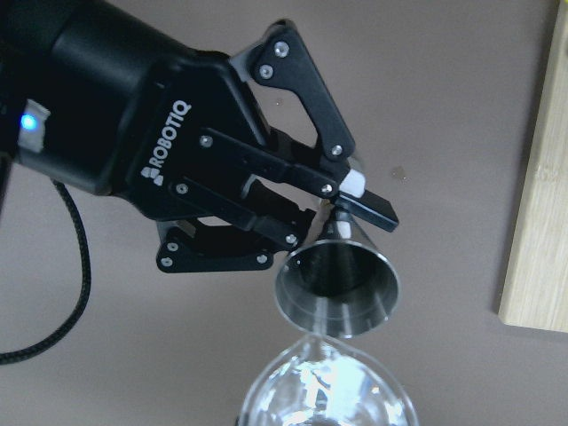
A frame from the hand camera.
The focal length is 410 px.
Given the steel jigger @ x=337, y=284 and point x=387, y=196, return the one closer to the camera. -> steel jigger @ x=337, y=284
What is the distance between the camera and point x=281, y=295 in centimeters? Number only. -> 16.3
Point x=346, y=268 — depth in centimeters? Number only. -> 17.5
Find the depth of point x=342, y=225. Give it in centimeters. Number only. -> 16.8
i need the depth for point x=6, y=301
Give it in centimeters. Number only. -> 49.4
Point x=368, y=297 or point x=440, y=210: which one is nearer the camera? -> point x=368, y=297
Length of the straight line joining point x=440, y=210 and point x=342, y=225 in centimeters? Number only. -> 24.3
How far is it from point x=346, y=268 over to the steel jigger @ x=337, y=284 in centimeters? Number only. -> 0.9
